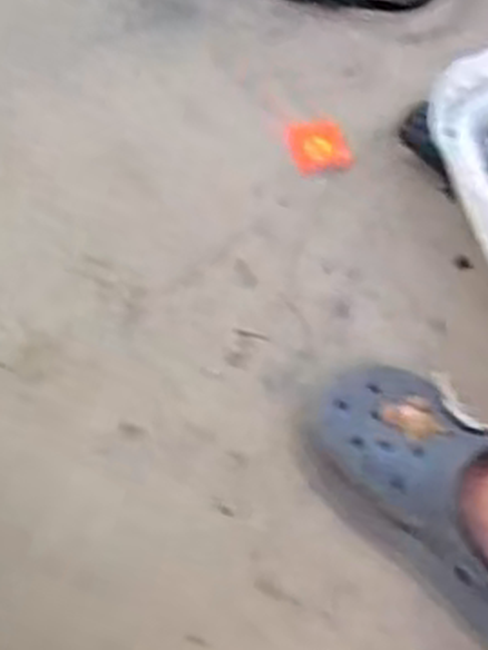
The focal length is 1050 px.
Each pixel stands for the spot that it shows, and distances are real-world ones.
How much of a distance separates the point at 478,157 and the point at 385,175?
4.21 inches

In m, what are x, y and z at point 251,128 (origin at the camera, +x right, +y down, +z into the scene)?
(0.007, -0.190, 1.005)

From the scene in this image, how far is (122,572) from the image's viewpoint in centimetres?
70.8

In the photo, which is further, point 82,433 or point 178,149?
point 178,149

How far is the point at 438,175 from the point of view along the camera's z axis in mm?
913

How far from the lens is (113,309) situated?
845 mm

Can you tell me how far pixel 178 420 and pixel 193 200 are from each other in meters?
0.221

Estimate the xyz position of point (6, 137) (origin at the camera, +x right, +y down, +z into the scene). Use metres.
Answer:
(-0.220, -0.175, 0.989)

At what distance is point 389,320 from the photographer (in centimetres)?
84.4

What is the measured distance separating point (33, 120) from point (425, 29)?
40.8 centimetres

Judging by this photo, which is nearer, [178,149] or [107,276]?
[107,276]

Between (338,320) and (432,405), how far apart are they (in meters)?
0.159

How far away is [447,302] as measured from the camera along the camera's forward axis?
850 mm

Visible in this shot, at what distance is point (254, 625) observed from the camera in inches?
26.75

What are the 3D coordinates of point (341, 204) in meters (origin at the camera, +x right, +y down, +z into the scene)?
(0.086, -0.107, 0.920)

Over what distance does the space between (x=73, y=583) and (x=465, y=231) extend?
423 millimetres

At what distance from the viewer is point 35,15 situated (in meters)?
1.110

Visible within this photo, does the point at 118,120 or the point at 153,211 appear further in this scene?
the point at 118,120

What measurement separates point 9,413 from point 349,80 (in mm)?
463

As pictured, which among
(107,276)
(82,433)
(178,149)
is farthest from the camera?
(178,149)

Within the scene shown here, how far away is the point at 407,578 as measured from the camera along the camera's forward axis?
685 mm

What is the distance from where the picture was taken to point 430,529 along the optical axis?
66.6 centimetres

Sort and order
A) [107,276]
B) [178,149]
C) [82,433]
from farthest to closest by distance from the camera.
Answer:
[178,149], [107,276], [82,433]
